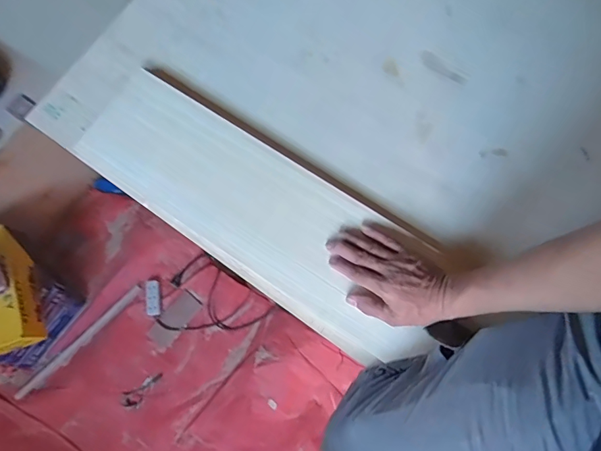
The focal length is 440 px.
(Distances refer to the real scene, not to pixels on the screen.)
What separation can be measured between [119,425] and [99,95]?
104.9 cm

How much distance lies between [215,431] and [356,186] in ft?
3.27

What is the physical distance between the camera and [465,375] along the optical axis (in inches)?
21.18

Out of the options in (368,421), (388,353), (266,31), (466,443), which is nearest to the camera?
(466,443)

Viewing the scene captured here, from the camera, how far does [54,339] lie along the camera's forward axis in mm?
1415

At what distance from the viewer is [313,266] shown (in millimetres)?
672

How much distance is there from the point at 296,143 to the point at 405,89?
0.21 m

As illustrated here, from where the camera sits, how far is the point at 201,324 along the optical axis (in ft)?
4.68

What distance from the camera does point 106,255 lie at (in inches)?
58.79

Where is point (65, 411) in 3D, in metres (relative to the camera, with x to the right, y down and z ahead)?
(-0.737, 0.581, 1.374)

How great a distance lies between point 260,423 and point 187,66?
3.483 ft

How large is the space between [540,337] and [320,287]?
288mm

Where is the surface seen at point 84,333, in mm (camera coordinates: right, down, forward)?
(-706, 352, 1434)

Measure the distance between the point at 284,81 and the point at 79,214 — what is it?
3.459 feet

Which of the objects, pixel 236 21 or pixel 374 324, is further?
pixel 236 21

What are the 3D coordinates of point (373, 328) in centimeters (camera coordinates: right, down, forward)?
(10.4, 14.7, 63.6)

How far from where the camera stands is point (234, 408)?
1362 millimetres

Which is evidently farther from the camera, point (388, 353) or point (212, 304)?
point (212, 304)

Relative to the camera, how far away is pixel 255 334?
1.42 m

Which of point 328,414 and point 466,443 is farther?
point 328,414

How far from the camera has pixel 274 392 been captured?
136.8 centimetres

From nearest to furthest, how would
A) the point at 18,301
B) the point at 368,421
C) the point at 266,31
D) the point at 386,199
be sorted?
the point at 368,421 < the point at 386,199 < the point at 266,31 < the point at 18,301

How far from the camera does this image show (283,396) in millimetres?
1372
